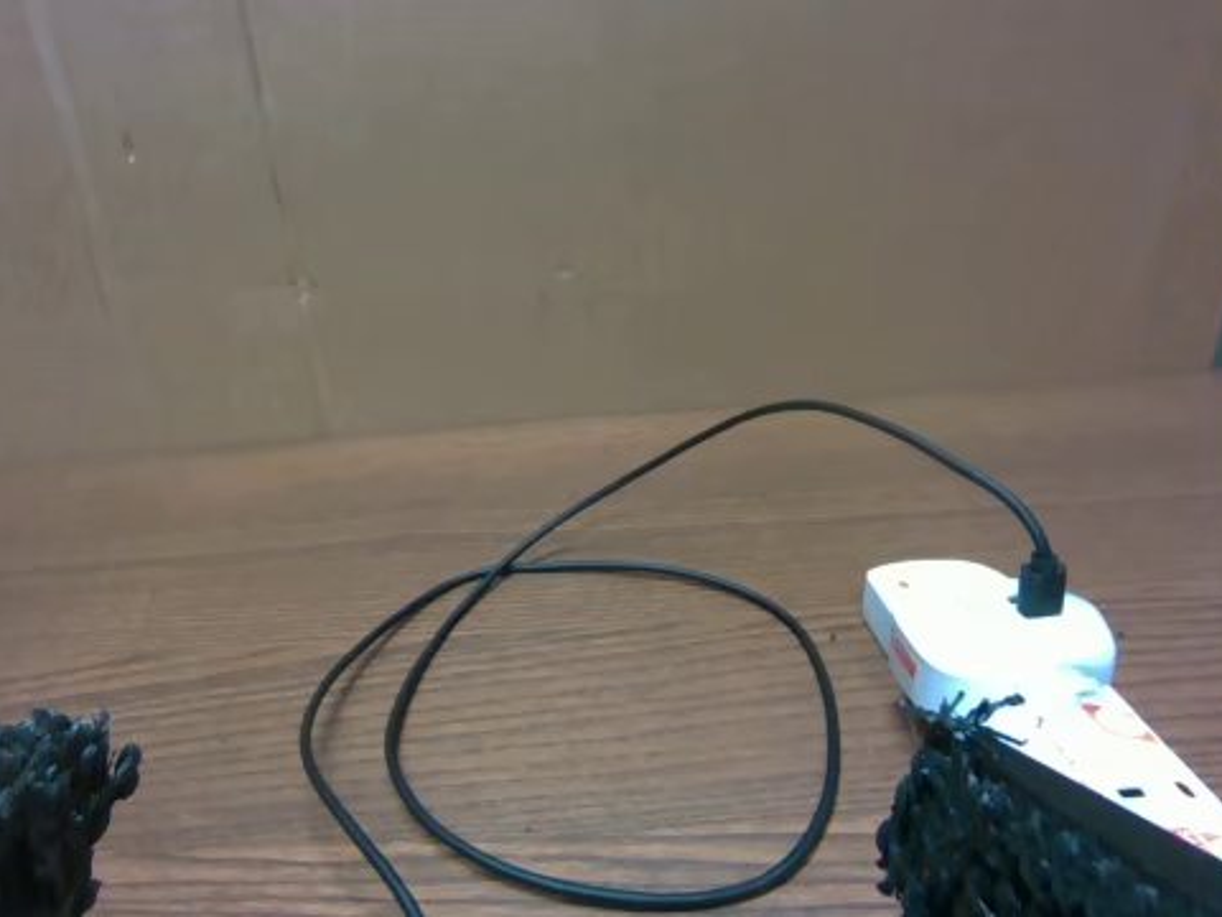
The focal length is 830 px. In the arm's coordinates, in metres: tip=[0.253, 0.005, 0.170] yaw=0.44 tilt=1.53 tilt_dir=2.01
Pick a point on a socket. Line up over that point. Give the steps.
Socket: pixel (973, 640)
Where the gripper would land: below the image
Error right in the image ~ 0.151 m
Error up in the image ~ 0.163 m
Image right, in the arm's axes = (cos(yaw), sin(yaw)) = (cos(0.44), sin(0.44)) = (0.905, 0.426)
Image up, in the arm's axes = (-sin(yaw), cos(yaw)) = (-0.426, 0.905)
Move = error right * image right + error up * image up = 0.151 * (0.905, 0.426) + 0.163 * (-0.426, 0.905) = (0.067, 0.212) m
New position = tip + move = (0.253, 0.005) + (0.067, 0.212) = (0.320, 0.217) m
Distance to move = sqrt(0.067**2 + 0.212**2) = 0.222 m
Lined up before moving (within 0.02 m)? 0.222 >= 0.02, so no
